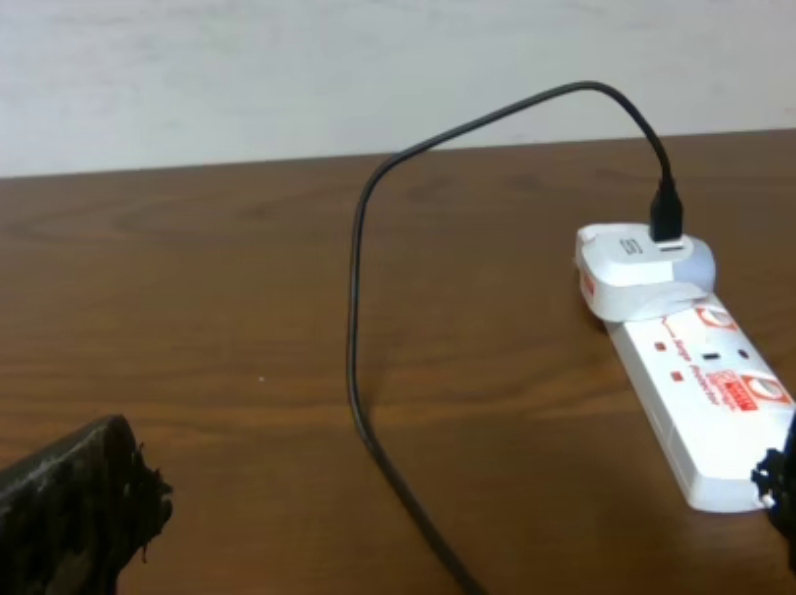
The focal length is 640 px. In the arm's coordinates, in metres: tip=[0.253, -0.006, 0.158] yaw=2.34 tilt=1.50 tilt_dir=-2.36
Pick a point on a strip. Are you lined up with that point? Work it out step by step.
Strip: pixel (696, 385)
Going straight down, the gripper lands: below the image
Offset right in the image ≈ 0.110 m
Offset up in the image ≈ 0.169 m
Image right, in the arm's axes = (cos(yaw), sin(yaw)) = (cos(2.34), sin(2.34)) = (-0.696, 0.718)
Image up, in the arm's axes = (-sin(yaw), cos(yaw)) = (-0.718, -0.696)
Move = offset right × image right + offset up × image up = 0.110 × (-0.696, 0.718) + 0.169 × (-0.718, -0.696) = (-0.198, -0.039) m
Target = tip + move = (0.253, -0.006) + (-0.198, -0.039) = (0.055, -0.045) m
Length of the move = √((-0.198)² + (-0.039)²) = 0.202 m
Lined up (within 0.02 m)? 0.202 ≥ 0.02, so no
